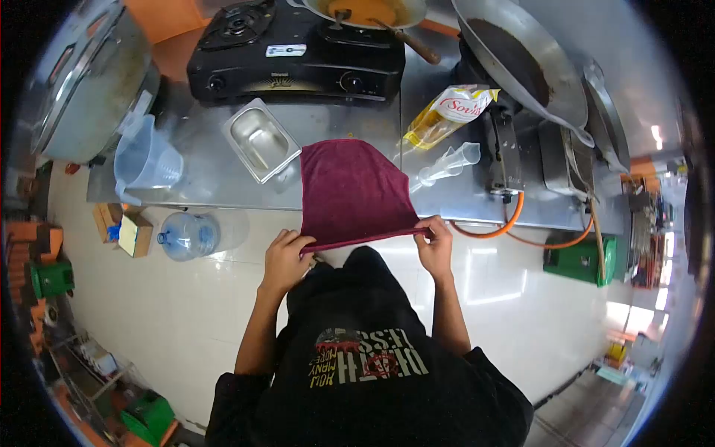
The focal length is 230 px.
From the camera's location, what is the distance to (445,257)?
1.349 feet

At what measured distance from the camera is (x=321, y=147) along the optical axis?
1.697 feet

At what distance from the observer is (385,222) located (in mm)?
527

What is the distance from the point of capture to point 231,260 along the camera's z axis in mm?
1273

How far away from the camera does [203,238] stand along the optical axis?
39.81 inches

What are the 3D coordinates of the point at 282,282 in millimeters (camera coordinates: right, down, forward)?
(-125, 103, 372)

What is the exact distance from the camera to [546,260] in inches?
58.35

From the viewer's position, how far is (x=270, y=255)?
0.40 meters

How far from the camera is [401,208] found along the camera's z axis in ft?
1.75

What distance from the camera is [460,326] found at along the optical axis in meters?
0.39

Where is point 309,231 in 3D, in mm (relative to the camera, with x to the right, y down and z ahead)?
(-102, 20, 508)

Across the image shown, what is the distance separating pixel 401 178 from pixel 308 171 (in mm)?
219

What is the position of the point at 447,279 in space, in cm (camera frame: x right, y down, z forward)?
(17.9, 11.0, 40.8)

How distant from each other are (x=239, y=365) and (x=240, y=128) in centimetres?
48.8

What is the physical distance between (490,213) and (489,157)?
0.569 feet

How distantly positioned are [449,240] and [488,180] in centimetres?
33.3
